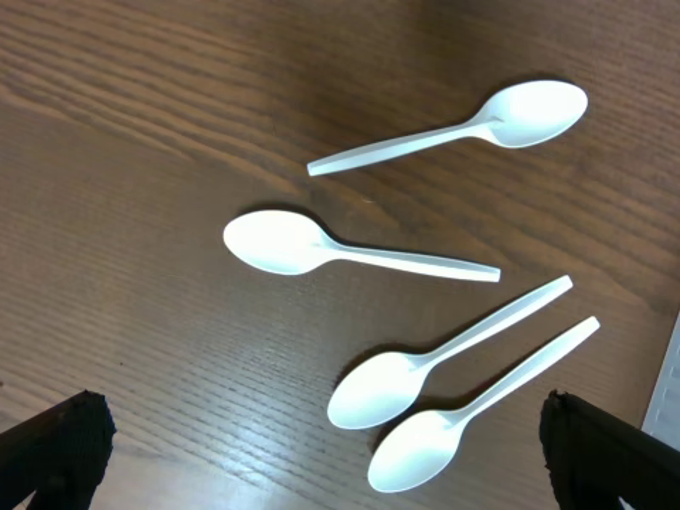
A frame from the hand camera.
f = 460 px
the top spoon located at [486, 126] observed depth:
28 centimeters
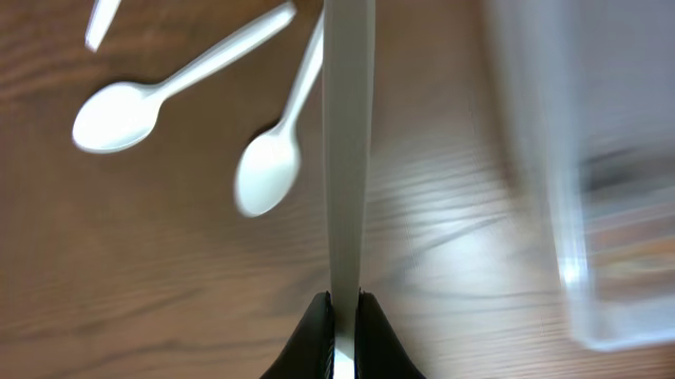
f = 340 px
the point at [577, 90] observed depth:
21 centimeters
